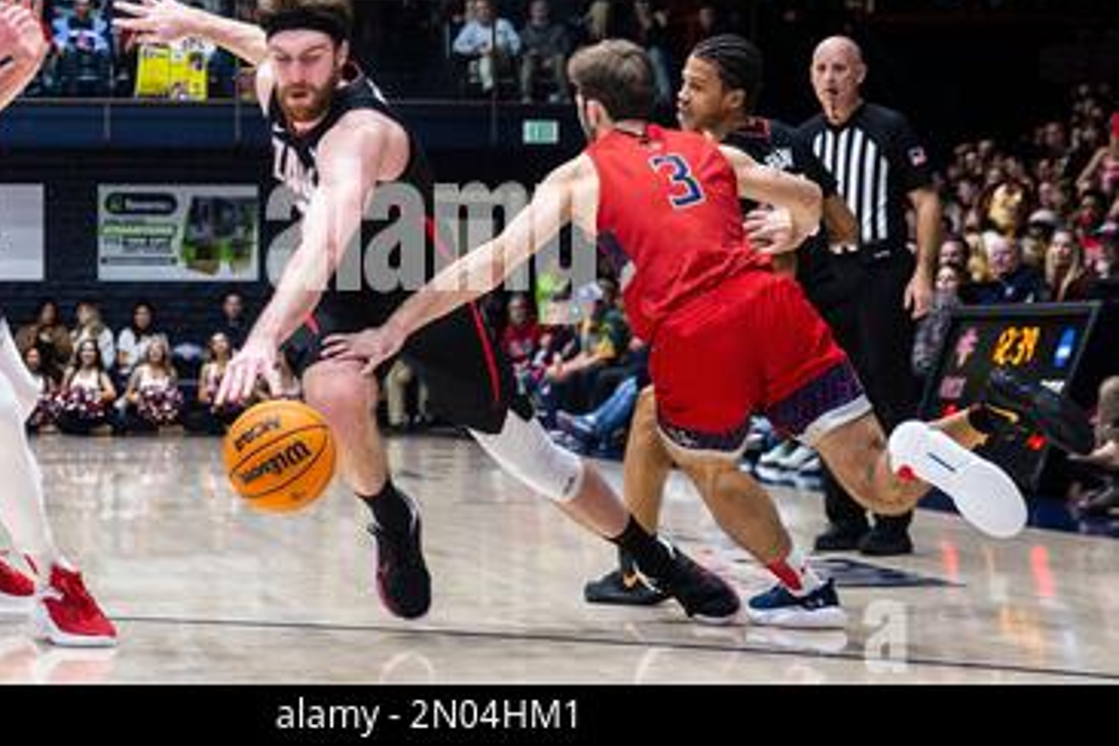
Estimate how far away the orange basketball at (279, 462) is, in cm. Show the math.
Edges: (221, 455), (336, 455)
Real size ≈ 27.0 cm
Size in pixels = 336 − 221 = 115 px
Focal length ≈ 2040 px
Distance from the camera = focal length × real size ÷ size in pixels = 2040 × 27.0 ÷ 115 = 479.0 cm
